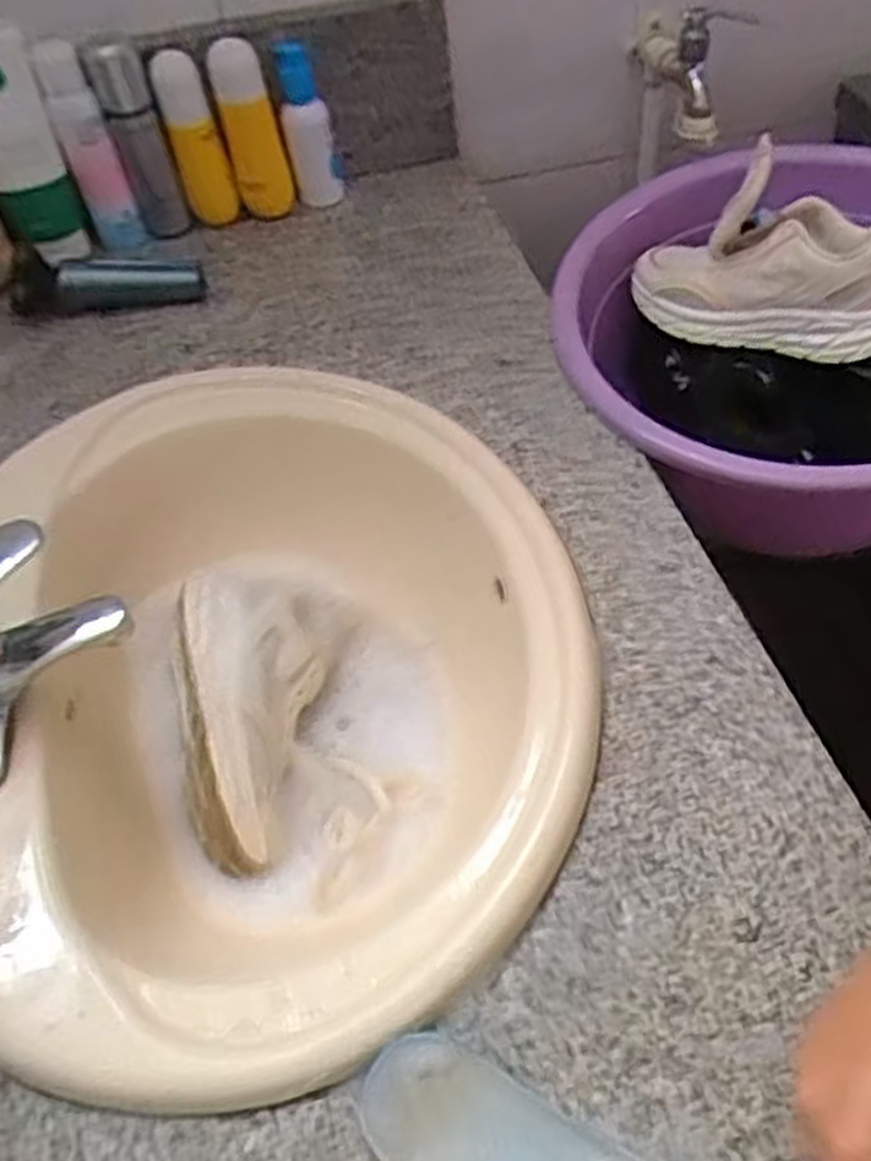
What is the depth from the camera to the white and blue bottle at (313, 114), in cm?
88.5
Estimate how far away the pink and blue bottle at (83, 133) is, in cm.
83.2
